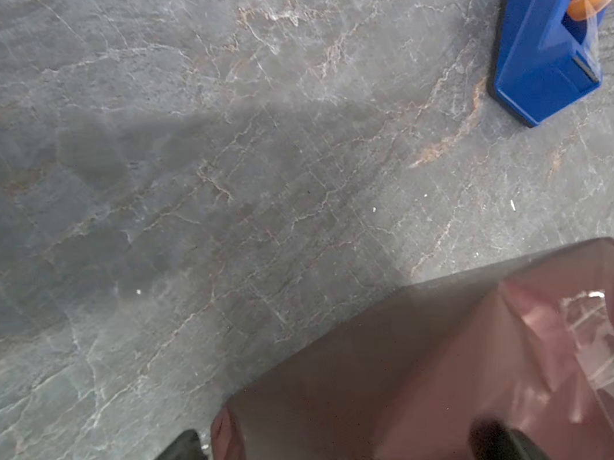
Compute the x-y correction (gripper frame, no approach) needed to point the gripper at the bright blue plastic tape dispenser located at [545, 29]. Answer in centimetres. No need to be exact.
right by 15 centimetres / up by 8 centimetres

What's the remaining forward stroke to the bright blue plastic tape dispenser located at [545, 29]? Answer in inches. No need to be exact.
11 inches

